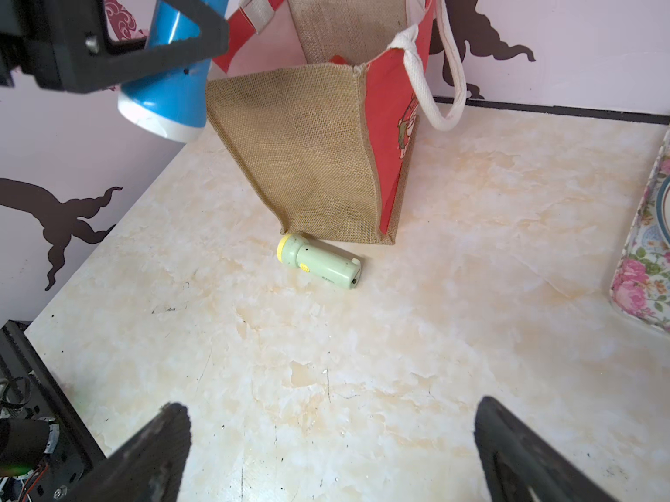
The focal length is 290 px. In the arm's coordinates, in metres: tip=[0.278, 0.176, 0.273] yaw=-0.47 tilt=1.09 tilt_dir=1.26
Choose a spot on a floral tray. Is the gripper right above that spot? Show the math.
Floral tray: at (658, 291)
Going straight down, the gripper lands at: (404, 452)
Gap right in the image ≈ 0.275 m
Gap up in the image ≈ 0.131 m
Image right, in the arm's axes = (cos(yaw), sin(yaw)) = (cos(-0.47), sin(-0.47)) = (0.892, -0.453)
Image up, in the arm's axes = (-sin(yaw), cos(yaw)) = (0.453, 0.892)
Move = gap right × image right + gap up × image up = 0.275 × (0.892, -0.453) + 0.131 × (0.453, 0.892) = (0.305, -0.008) m
Target = tip + move = (0.278, 0.176) + (0.305, -0.008) = (0.583, 0.168) m
Length of the move = √(0.305² + (-0.008)²) = 0.305 m
Lined up (within 0.02 m)? 0.305 ≥ 0.02, so no
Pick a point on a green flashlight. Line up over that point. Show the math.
Green flashlight: at (300, 255)
Going straight down, the gripper lands at: (404, 452)
Gap right in the image ≈ -0.112 m
Gap up in the image ≈ 0.217 m
Image right, in the arm's axes = (cos(yaw), sin(yaw)) = (cos(-0.47), sin(-0.47)) = (0.892, -0.453)
Image up, in the arm's axes = (-sin(yaw), cos(yaw)) = (0.453, 0.892)
Move = gap right × image right + gap up × image up = -0.112 × (0.892, -0.453) + 0.217 × (0.453, 0.892) = (-0.002, 0.244) m
Target = tip + move = (0.278, 0.176) + (-0.002, 0.244) = (0.276, 0.420) m
Length of the move = √((-0.002)² + 0.244²) = 0.244 m
Already lined up (within 0.02 m)? 0.244 ≥ 0.02, so no
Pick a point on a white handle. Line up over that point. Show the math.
White handle: at (405, 39)
Going straight down, the gripper lands at: (404, 452)
Gap right in the image ≈ 0.054 m
Gap up in the image ≈ 0.255 m
Image right, in the arm's axes = (cos(yaw), sin(yaw)) = (cos(-0.47), sin(-0.47)) = (0.892, -0.453)
Image up, in the arm's axes = (-sin(yaw), cos(yaw)) = (0.453, 0.892)
Move = gap right × image right + gap up × image up = 0.054 × (0.892, -0.453) + 0.255 × (0.453, 0.892) = (0.164, 0.203) m
Target = tip + move = (0.278, 0.176) + (0.164, 0.203) = (0.442, 0.379) m
Length of the move = √(0.164² + 0.203²) = 0.261 m
Already lined up (within 0.02 m)? 0.261 ≥ 0.02, so no
